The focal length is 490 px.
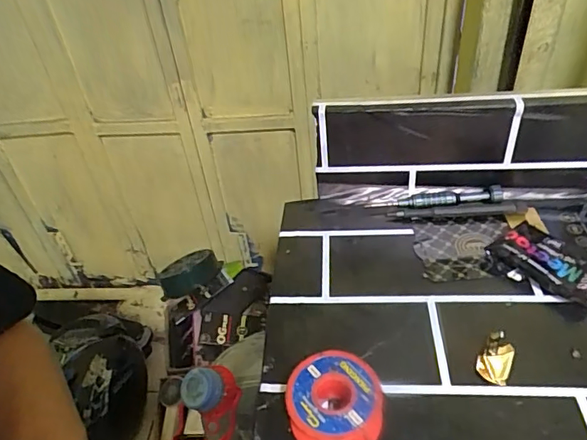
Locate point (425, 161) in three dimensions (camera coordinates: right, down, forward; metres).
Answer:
(0.111, -0.049, 0.410)

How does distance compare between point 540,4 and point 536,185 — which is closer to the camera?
point 536,185

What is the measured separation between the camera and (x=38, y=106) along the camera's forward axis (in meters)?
1.04

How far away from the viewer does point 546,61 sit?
28.25 inches

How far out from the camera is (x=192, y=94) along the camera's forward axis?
1.00 m

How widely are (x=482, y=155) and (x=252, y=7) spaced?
24.81 inches

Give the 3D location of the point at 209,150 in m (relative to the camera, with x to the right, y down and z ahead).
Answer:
(-0.186, -0.155, 1.073)

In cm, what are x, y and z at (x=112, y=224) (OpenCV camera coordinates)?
(-47.2, 1.3, 126.1)

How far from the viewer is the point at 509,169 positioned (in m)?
0.41

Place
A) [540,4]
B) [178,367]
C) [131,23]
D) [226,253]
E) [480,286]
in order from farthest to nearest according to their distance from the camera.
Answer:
[226,253] → [178,367] → [131,23] → [540,4] → [480,286]

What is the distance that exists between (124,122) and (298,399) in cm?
91.1

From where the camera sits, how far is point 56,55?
0.97m

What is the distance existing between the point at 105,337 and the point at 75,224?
0.33 meters

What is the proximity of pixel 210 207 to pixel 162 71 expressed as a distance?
35.4 cm

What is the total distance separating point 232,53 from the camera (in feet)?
3.08

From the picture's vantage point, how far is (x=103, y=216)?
1.25 meters

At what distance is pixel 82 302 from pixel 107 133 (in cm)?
47.1

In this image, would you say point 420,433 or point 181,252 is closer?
point 420,433

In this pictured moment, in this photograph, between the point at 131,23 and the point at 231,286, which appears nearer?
the point at 131,23

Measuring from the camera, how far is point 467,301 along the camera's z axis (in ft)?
1.15

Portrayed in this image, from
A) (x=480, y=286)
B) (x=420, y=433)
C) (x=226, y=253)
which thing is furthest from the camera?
(x=226, y=253)

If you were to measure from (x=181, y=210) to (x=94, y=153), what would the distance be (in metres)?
0.24

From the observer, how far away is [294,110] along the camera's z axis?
100.8 cm
